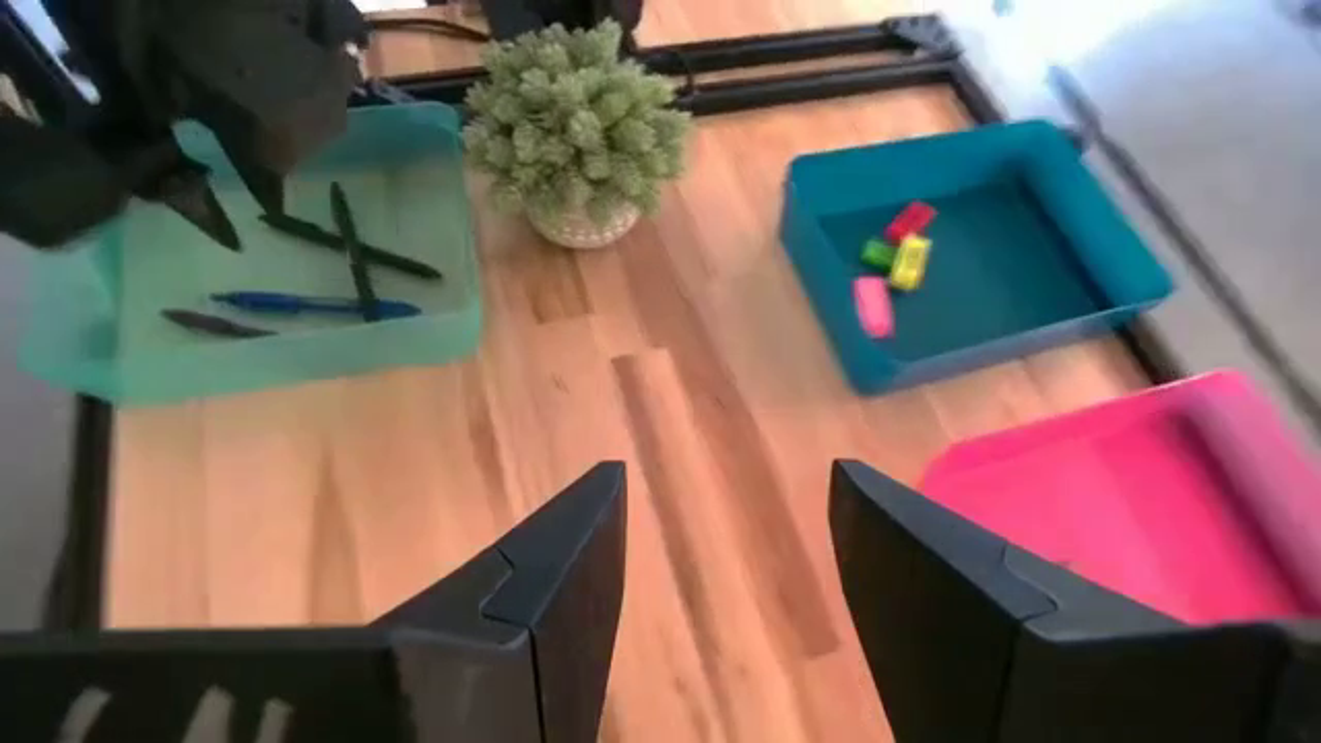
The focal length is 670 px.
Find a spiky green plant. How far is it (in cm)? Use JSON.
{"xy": [574, 133], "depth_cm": 40.7}
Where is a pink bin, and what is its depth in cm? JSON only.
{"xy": [1152, 488], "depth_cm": 48.7}
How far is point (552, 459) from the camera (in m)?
0.443
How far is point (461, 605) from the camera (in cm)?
6.0
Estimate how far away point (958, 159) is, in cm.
56.9
